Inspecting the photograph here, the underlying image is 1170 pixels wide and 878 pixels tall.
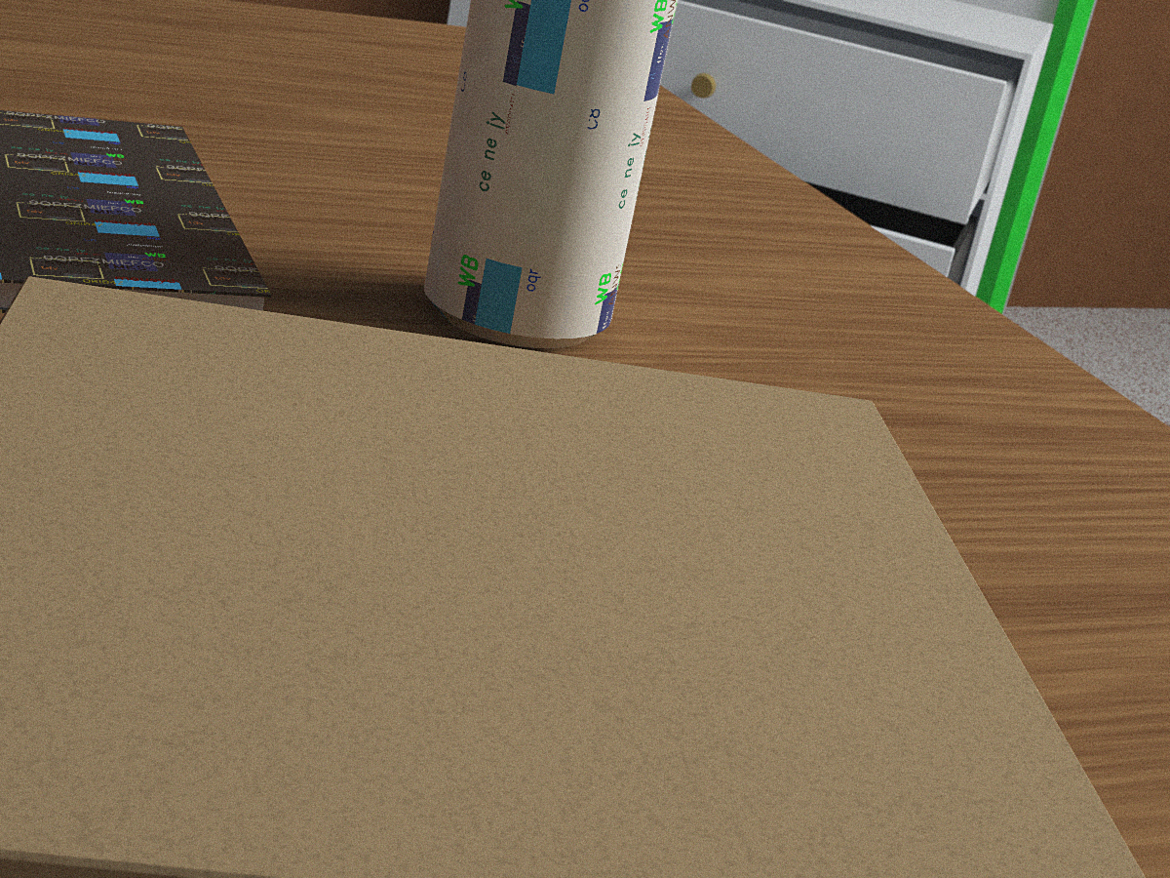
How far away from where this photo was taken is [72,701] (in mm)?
263

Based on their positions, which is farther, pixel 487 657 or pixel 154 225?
pixel 154 225

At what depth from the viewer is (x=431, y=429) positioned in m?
0.38

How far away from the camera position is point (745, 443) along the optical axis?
15.78 inches

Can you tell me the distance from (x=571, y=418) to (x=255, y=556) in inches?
3.99

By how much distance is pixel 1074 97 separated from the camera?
3.94m

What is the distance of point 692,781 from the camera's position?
0.28 metres

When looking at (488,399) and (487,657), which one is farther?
(488,399)

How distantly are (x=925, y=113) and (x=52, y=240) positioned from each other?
150.1cm

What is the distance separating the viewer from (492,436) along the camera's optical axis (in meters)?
0.38

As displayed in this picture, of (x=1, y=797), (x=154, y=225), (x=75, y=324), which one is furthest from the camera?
(x=154, y=225)

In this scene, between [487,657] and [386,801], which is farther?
[487,657]

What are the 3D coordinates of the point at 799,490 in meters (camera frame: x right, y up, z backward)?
(0.045, -0.011, -0.383)

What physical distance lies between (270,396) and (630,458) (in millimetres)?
75

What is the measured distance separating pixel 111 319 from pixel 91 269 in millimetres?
172

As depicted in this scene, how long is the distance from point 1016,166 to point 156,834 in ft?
10.66

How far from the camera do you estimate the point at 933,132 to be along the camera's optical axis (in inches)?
77.02

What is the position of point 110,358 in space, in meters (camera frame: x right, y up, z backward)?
(-0.098, 0.017, -0.378)

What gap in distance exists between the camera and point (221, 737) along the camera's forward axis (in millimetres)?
262

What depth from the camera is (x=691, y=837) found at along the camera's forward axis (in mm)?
261

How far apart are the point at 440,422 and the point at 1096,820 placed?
0.516ft

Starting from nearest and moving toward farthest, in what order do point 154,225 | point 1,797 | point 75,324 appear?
point 1,797 → point 75,324 → point 154,225

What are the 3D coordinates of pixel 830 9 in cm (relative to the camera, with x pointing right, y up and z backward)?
(28.3, 49.6, -211.8)
